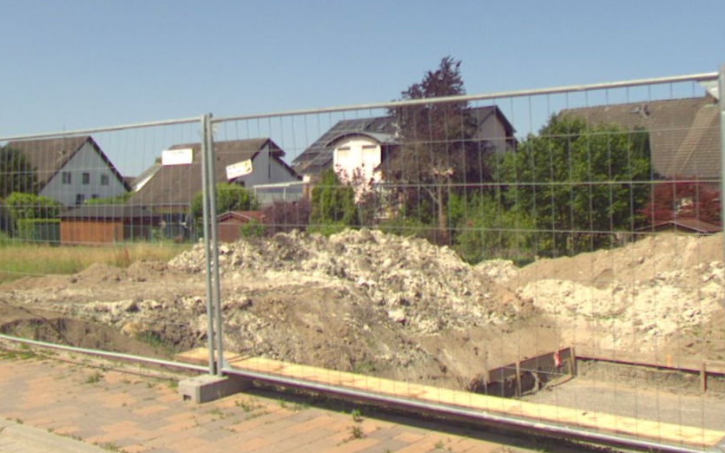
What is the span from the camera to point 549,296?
2637cm

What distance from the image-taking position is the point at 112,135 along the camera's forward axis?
6873 mm

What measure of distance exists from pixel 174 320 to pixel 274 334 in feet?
5.73

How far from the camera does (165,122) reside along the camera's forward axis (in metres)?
6.40

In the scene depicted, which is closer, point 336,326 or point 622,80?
point 622,80

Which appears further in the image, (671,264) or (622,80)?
(671,264)

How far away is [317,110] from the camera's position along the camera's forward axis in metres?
5.55

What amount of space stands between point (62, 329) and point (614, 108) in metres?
53.9

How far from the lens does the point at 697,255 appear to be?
26505 mm

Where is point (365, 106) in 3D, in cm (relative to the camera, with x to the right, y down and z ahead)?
(1, -72, 533)

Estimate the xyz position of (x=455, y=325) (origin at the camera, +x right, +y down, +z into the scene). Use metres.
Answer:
(2.18, 2.30, 21.22)

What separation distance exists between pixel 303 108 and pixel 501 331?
702 inches

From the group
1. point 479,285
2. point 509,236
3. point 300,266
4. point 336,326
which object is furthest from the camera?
point 509,236

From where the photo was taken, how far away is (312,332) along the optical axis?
48.3 feet

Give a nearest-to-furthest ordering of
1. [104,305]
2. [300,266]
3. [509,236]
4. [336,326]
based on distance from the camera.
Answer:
1. [104,305]
2. [336,326]
3. [300,266]
4. [509,236]

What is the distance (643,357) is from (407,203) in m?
21.7

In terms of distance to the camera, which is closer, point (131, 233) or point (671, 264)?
point (671, 264)

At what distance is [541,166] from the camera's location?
111 feet

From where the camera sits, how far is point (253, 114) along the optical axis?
5864 mm

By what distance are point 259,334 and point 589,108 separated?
50684 mm

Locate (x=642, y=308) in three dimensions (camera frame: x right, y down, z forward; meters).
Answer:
(7.63, 2.16, 24.72)

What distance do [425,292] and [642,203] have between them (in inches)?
613

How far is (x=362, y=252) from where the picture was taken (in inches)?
925
